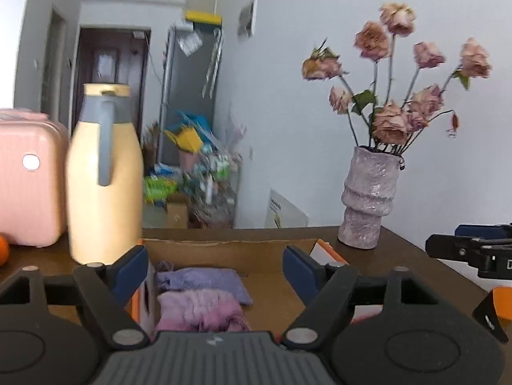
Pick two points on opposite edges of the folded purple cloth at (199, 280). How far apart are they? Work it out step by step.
Real span ≈ 14.0 cm
Edge pixels: (157, 273), (246, 289)
Span in the image = √((246 - 157)² + (289 - 273)²) = 90 px
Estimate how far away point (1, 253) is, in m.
0.396
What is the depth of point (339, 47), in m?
1.055
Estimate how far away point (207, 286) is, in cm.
40.8
